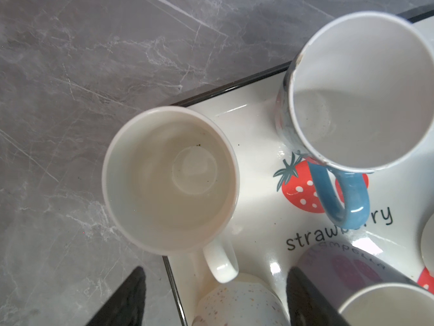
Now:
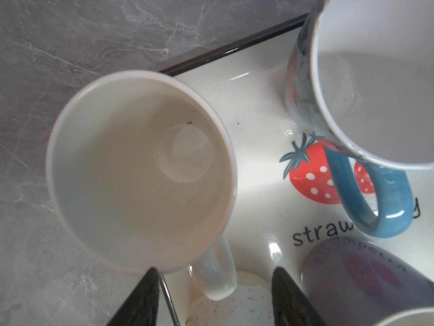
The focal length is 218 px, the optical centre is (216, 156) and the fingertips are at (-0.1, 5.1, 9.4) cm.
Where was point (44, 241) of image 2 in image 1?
[66, 248]
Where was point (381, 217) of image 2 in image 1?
[347, 211]
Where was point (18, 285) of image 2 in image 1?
[38, 290]
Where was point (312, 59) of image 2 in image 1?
[288, 99]
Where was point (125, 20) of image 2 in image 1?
[148, 63]
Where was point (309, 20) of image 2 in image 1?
[286, 74]
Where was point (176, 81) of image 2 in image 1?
[194, 112]
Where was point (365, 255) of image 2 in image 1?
[348, 255]
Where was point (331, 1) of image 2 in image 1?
[301, 63]
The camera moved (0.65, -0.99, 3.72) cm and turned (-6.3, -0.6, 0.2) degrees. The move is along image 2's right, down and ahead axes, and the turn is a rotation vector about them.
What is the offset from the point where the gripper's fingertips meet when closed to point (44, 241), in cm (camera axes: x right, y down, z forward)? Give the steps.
Match in image 1: (66, 248)
Lens distortion: small
Without the rotation = (66, 248) rotated by (6.3, 0.6, -0.2) degrees = (75, 221)
Parallax in x = 75 − 44 = 31 px
Pixels from centre = 75 − 216 = -141 px
Depth = (focal length × move right − pixels from centre × move ahead) ÷ parallax = (218 × 0.65 − (-141) × 3.72) ÷ 31 = (141.7 − (-524.52)) ÷ 31 = 666.22 ÷ 31 = 21.5 cm
Right of the camera ≈ -17.0 cm
Down from the camera ≈ 7.8 cm
From the fingertips = (right, down, depth) − fingertips = (-17.0, 7.8, 21.5) − (-0.1, 5.1, 9.4) = (-16.9, 2.7, 12.1) cm
Between the fingers? no
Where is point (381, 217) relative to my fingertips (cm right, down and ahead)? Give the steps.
Match in image 1: (347, 211)
Lens distortion: small
Without the rotation = (347, 211) rotated by (6.3, 0.6, -0.2) degrees = (347, 186)
Parallax in x = 347 − 381 = -34 px
Pixels from centre = 347 − 216 = 131 px
Depth = (focal length × move right − pixels from centre × move ahead) ÷ parallax = (218 × 0.65 − 131 × 3.72) ÷ (-34) = (141.7 − 487.32) ÷ (-34) = -345.62 ÷ (-34) = 10.2 cm
Right of the camera ≈ 7.8 cm
Down from the camera ≈ 2.6 cm
From the fingertips = (right, down, depth) − fingertips = (7.8, 2.6, 10.2) − (-0.1, 5.1, 9.4) = (7.9, -2.5, 0.8) cm
Between the fingers? no
